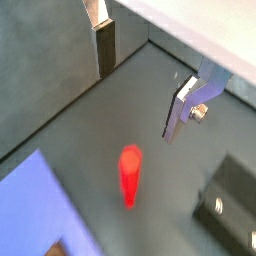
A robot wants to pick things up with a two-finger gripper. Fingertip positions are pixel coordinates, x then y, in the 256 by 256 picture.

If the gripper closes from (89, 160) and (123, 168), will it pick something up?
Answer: No

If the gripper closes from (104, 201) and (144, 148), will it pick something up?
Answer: Yes

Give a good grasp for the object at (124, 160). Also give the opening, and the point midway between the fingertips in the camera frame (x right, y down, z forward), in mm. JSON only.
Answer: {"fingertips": [[110, 174], [147, 177]], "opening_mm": 42, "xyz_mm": [5, 41, 182]}

